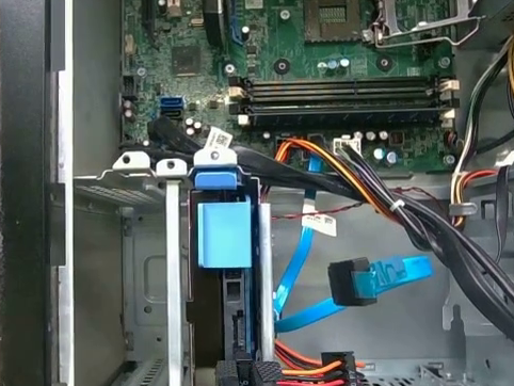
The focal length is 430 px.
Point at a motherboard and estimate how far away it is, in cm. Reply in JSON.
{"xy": [257, 48], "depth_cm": 31.5}
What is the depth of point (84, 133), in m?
0.24
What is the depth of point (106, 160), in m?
0.27
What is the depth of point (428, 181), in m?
0.31
